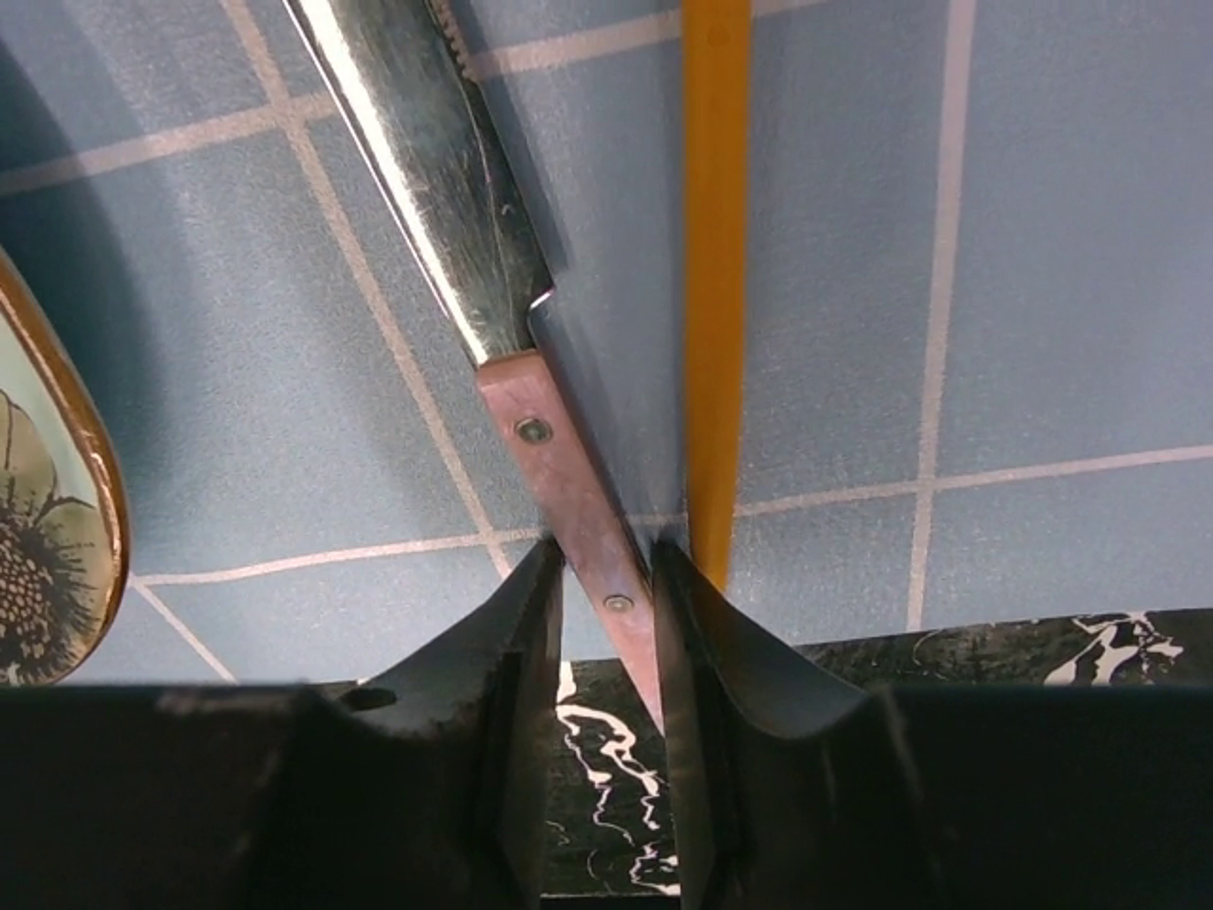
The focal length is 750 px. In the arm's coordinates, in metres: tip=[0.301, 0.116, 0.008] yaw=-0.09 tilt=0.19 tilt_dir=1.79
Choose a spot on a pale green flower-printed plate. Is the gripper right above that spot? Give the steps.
Pale green flower-printed plate: pixel (65, 539)
Spot straight below the gripper: (605, 559)
Error right in the picture ≈ -0.091 m
Error up in the picture ≈ 0.021 m
Picture right, in the arm's axes = (cos(yaw), sin(yaw)) = (cos(-0.09), sin(-0.09)) = (0.996, -0.090)
Picture up, in the arm's axes = (-sin(yaw), cos(yaw)) = (0.090, 0.996)
Move = error right × picture right + error up × picture up = -0.091 × (0.996, -0.090) + 0.021 × (0.090, 0.996) = (-0.089, 0.029) m
New position = tip + move = (0.301, 0.116) + (-0.089, 0.029) = (0.212, 0.145) m
Length of the move = √((-0.089)² + 0.029²) = 0.094 m
Lined up (within 0.02 m)? 0.094 ≥ 0.02, so no
